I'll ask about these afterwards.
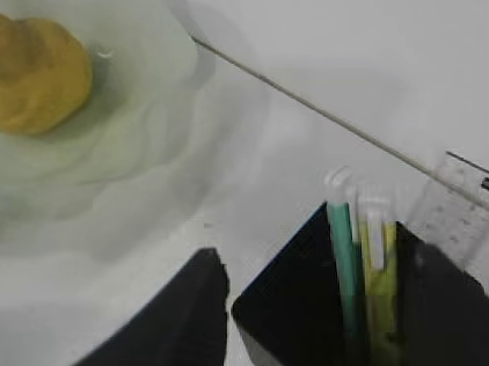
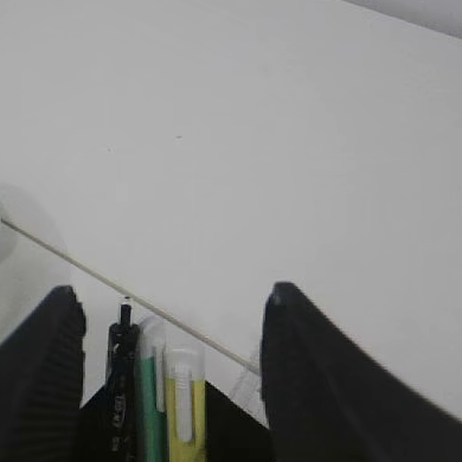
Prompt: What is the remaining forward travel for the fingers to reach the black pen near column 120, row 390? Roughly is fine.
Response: 6 centimeters in the pointing direction.

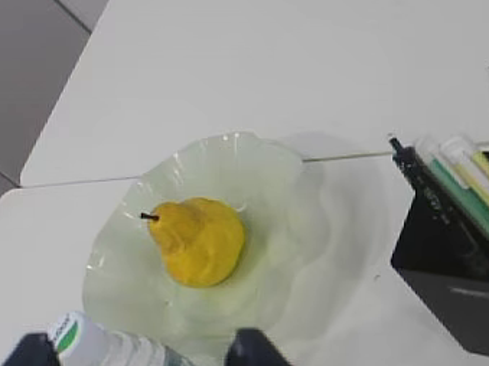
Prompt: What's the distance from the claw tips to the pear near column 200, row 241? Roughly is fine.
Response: Approximately 44 centimeters.

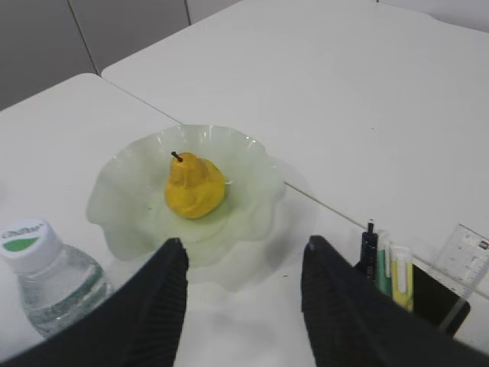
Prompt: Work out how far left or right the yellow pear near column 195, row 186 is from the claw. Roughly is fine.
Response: Close to 5 centimeters to the left.

